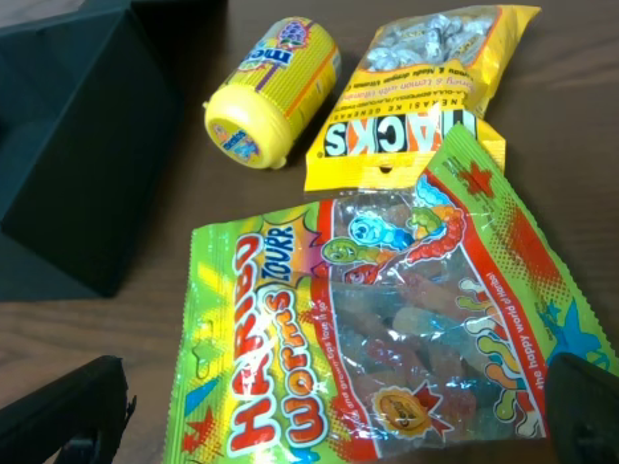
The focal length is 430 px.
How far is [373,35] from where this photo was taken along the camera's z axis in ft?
1.106

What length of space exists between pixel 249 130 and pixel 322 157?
44 millimetres

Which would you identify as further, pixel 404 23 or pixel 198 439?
pixel 404 23

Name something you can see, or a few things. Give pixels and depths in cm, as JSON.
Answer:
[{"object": "Haribo bag", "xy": [371, 325], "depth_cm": 18.3}]

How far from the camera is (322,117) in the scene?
0.981 feet

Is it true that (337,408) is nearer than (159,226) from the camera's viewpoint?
Yes

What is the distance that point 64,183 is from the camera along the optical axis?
0.234m

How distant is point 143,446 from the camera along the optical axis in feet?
0.675

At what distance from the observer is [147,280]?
10.26 inches

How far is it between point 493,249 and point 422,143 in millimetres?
70

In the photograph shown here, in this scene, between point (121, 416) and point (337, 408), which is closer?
point (121, 416)

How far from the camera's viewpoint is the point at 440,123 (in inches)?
8.51

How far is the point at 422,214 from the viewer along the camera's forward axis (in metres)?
0.208

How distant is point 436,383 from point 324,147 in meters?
0.144

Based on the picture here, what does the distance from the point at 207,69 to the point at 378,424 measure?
0.318 m

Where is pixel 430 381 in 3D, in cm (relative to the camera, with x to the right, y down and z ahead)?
(4.7, 5.8, 16.6)

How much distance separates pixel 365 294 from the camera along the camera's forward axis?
193 mm

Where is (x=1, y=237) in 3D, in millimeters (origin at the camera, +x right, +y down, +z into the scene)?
(-140, 3, 200)
